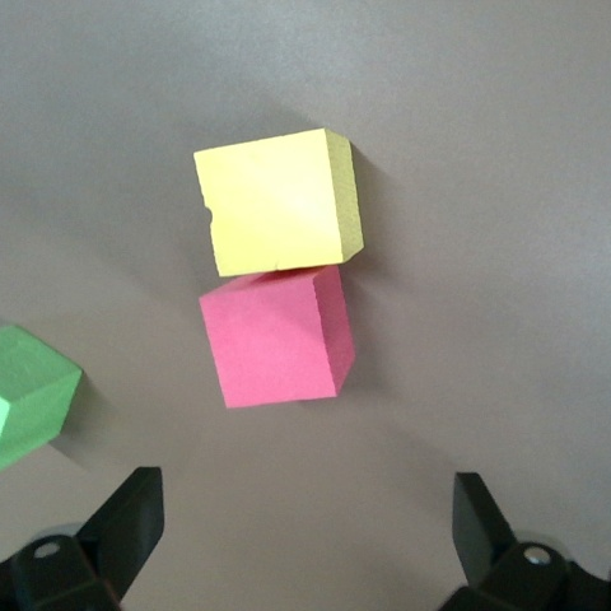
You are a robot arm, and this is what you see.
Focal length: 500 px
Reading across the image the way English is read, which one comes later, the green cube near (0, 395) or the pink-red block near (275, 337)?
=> the pink-red block
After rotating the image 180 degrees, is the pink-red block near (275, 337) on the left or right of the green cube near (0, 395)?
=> left
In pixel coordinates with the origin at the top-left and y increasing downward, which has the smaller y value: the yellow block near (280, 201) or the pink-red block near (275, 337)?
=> the yellow block
